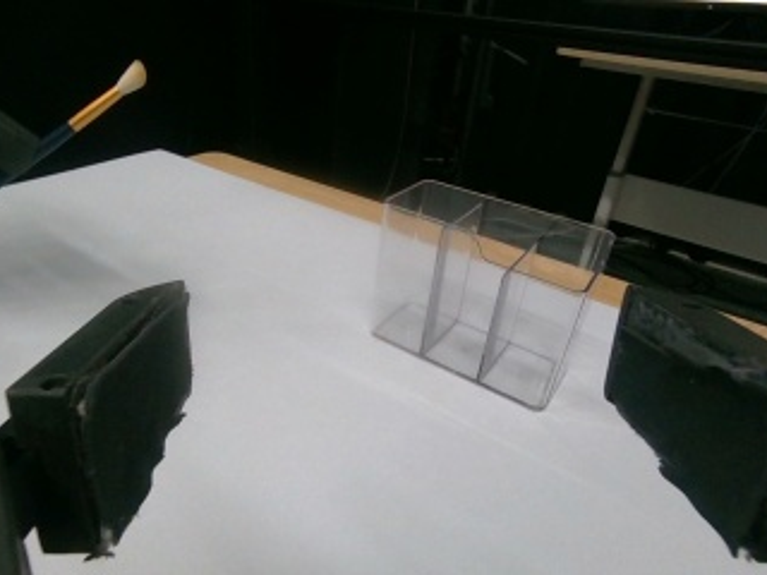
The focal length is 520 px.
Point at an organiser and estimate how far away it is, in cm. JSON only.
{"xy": [490, 264], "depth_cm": 29.5}
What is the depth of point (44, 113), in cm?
117.3
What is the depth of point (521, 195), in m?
2.199
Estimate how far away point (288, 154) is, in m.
1.704
